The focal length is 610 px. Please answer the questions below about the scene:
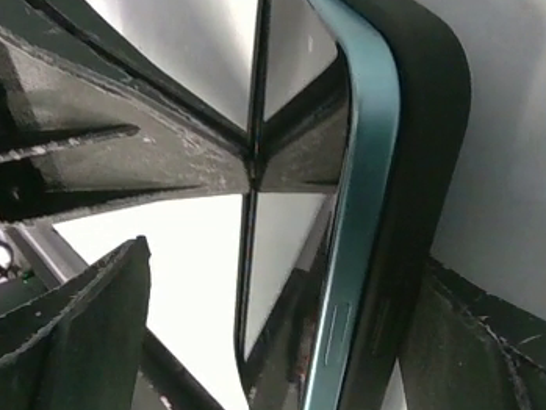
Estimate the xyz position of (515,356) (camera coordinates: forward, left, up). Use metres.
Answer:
(0.080, -0.032, -0.020)

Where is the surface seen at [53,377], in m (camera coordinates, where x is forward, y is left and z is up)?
(0.088, 0.031, -0.025)

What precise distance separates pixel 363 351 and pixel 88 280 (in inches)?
2.24

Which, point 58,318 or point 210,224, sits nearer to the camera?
point 58,318

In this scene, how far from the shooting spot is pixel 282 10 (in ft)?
0.46

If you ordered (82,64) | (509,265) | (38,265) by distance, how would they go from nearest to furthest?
(509,265) → (82,64) → (38,265)

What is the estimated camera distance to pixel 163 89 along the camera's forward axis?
0.17 metres

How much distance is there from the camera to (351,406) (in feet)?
0.44

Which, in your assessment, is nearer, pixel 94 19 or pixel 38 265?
pixel 94 19

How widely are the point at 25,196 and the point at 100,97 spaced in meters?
0.04

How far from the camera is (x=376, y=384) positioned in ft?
0.44

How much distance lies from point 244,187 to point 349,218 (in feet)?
0.24

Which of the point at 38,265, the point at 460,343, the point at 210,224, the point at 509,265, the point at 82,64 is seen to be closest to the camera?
the point at 460,343

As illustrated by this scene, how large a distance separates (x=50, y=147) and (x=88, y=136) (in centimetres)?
1.2

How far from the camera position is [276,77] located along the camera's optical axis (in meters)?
0.15

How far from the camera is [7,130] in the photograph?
0.589 feet

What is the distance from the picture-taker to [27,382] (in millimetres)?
79

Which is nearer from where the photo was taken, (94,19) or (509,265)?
(509,265)

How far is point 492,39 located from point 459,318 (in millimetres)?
53

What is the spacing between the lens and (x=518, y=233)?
121 mm

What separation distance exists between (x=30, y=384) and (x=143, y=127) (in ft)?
0.34

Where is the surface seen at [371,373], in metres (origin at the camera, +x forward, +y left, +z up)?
(0.132, -0.021, -0.036)

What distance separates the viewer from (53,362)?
0.288ft
